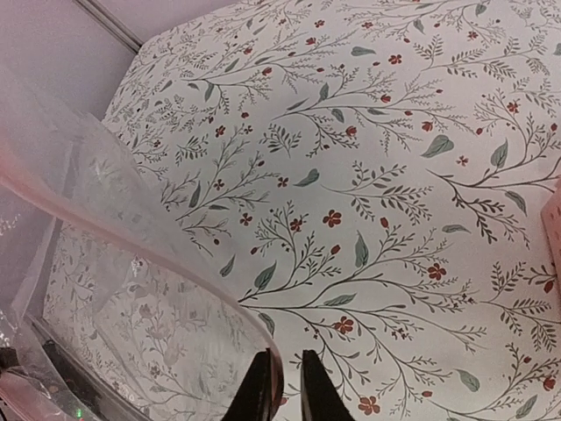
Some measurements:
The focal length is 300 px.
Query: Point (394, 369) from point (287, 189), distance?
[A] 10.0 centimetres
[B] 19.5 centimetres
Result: [B] 19.5 centimetres
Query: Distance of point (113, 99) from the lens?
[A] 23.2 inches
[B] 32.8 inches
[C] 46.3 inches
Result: [A] 23.2 inches
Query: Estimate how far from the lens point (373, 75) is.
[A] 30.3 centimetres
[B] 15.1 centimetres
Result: [A] 30.3 centimetres
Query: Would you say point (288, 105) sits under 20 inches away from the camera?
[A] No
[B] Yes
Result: [B] Yes
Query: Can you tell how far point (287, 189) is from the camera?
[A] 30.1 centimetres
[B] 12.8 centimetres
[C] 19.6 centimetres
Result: [A] 30.1 centimetres
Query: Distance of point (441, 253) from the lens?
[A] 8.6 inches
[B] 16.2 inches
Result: [A] 8.6 inches
